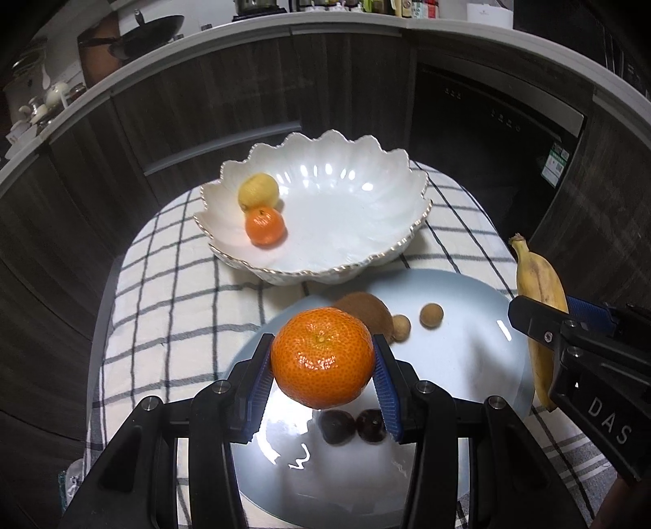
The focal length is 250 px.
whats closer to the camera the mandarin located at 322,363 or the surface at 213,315 The mandarin located at 322,363
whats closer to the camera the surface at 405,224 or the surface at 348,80 The surface at 405,224
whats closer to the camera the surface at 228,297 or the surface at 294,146 The surface at 228,297
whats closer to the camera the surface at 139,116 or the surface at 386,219 The surface at 386,219
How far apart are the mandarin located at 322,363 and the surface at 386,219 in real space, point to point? 10.2 in
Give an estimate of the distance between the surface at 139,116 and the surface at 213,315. 30.3 in
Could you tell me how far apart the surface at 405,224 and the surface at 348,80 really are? 26.5 in
